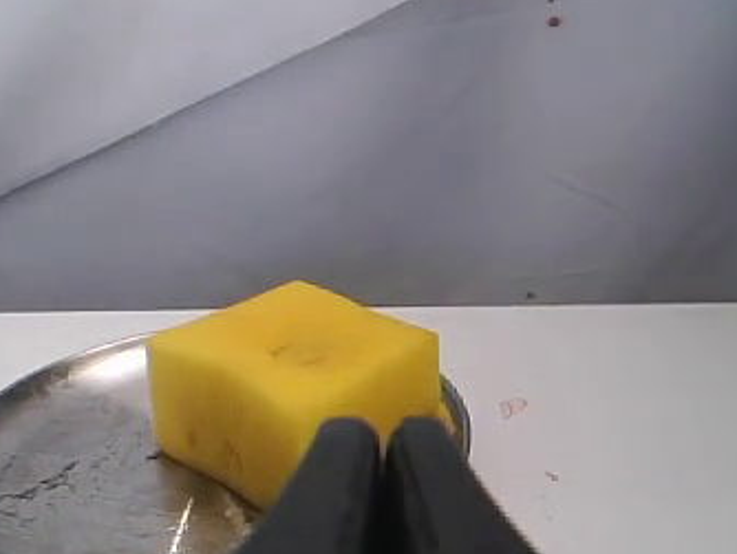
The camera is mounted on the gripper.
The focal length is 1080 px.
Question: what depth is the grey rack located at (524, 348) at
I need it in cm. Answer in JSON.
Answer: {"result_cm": null}

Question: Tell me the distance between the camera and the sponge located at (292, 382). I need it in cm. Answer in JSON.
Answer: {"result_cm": 49.7}

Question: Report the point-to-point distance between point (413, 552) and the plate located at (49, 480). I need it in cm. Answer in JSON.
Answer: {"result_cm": 48.4}

